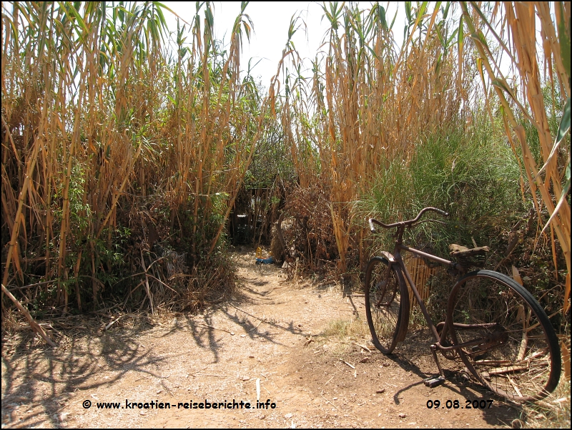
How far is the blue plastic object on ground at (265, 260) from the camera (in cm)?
643.8
